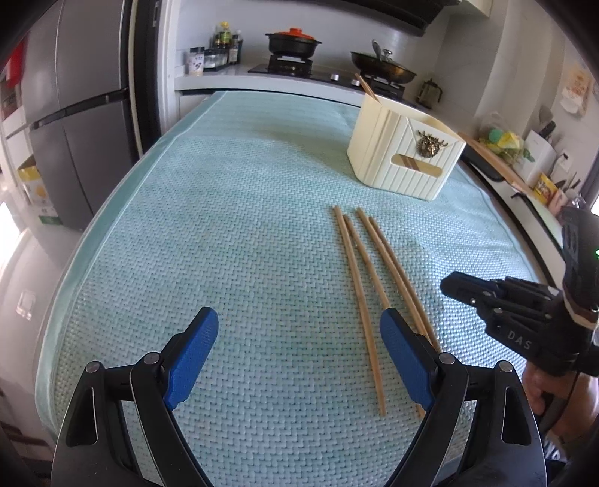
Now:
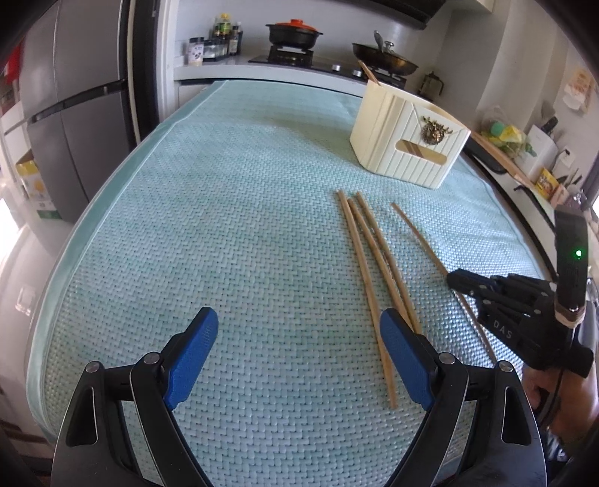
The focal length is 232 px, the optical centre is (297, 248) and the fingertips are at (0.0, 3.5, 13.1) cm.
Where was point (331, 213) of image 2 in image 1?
[327, 229]
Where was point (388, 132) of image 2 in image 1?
[384, 147]
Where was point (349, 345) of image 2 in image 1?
[341, 356]
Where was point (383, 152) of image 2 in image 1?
[379, 166]
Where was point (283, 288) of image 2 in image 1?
[280, 302]
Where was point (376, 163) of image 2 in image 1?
[372, 177]
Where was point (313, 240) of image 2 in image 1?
[309, 256]
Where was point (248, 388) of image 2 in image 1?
[248, 395]
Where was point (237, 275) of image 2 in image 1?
[237, 291]
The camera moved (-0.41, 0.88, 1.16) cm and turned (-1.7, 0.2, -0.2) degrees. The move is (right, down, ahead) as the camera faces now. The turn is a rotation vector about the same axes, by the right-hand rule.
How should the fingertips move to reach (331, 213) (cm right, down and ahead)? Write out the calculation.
Match in image 1: (327, 229)
Lens distortion: small
Corrected for the turn = (327, 229) rotated by (1.7, -0.2, 0.2) degrees = (326, 222)
Shift in y = 222 - 213 = 9 px, too small to triangulate
Depth ≈ 24.6 cm
Right of the camera = (x - centre x) · depth / focal length = (331 - 297) · 24.6 / 232 = 3.6 cm
Down from the camera = (y - centre y) · depth / focal length = (213 - 248) · 24.6 / 232 = -3.7 cm
From the fingertips = (right, down, depth) - fingertips = (3.6, -3.7, 24.6) - (0.0, 3.5, 13.1) = (3.6, -7.2, 11.5) cm
If I closed now, would that point be between the fingertips? no
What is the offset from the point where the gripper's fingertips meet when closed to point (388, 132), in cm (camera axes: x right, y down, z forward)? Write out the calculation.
Match in image 1: (384, 147)
Lens distortion: too large to triangulate
Depth ≈ 27.1 cm
Right of the camera ≈ 12.4 cm
Down from the camera ≈ -15.7 cm
From the fingertips = (right, down, depth) - fingertips = (12.4, -15.7, 27.1) - (0.0, 3.5, 13.1) = (12.4, -19.2, 14.0) cm
If I closed now, would that point be between the fingertips? no
